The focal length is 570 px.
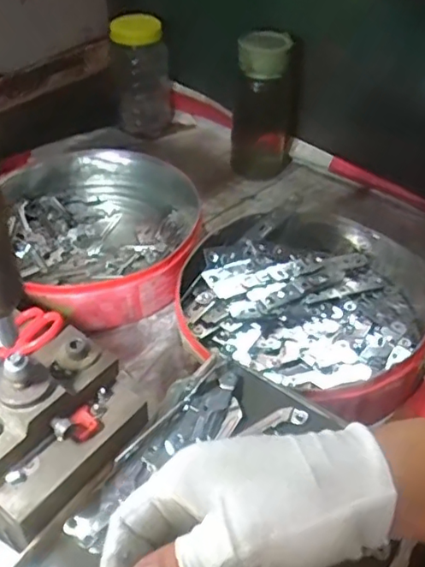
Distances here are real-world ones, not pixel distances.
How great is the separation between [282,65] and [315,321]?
31.8 cm

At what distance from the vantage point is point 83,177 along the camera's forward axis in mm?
732

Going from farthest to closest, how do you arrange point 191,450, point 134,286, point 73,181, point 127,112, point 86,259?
point 127,112
point 73,181
point 86,259
point 134,286
point 191,450

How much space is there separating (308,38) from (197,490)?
0.69m

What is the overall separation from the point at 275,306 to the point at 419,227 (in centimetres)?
28.5

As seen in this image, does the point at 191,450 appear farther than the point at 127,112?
No

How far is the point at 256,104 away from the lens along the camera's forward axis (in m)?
0.75

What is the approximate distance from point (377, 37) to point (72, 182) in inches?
16.31

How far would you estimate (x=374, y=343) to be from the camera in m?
0.56

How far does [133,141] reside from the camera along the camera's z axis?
0.84 m

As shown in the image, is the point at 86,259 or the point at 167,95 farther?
the point at 167,95

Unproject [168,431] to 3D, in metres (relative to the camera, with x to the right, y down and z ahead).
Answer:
(-0.031, 0.106, 0.411)

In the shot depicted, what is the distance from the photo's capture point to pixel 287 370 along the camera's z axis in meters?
0.54

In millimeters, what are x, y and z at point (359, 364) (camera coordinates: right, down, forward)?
(138, 76, 534)

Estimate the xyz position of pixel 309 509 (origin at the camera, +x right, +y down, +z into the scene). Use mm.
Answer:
(40, 93, 236)

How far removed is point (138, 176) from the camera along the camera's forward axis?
0.73 meters

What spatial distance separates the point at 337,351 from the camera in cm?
54.9

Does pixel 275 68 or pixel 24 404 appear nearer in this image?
pixel 24 404

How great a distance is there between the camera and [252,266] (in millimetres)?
608

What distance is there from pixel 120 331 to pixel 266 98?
14.48 inches

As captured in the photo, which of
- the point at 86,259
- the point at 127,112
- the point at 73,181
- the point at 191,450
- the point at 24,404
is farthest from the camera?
the point at 127,112

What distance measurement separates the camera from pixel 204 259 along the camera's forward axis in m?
0.59

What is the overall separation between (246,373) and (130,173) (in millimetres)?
381
